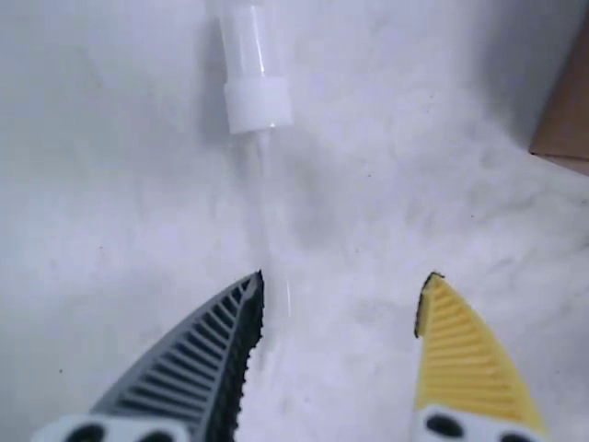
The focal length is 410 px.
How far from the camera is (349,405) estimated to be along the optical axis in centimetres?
18.1

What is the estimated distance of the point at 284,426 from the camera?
18.1cm

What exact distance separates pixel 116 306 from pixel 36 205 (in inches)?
1.88

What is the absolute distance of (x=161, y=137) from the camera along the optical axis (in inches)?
6.06

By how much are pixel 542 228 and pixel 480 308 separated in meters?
0.04

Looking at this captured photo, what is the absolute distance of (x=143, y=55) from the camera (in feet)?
0.49

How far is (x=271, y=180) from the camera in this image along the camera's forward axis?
160mm

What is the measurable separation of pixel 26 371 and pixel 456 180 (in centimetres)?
18.8

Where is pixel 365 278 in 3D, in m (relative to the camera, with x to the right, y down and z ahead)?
(0.029, 0.023, 0.170)

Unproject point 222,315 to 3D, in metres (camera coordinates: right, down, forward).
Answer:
(-0.019, 0.024, 0.107)

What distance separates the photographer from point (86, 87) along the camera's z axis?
0.487 ft

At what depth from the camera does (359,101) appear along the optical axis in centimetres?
15.7

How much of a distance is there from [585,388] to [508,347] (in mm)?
45

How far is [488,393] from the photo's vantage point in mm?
79

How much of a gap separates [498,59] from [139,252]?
155mm

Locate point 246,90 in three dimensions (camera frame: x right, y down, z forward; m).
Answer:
(-0.018, -0.048, 0.153)

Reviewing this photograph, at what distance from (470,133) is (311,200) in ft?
0.22

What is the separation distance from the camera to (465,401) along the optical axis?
0.254 ft
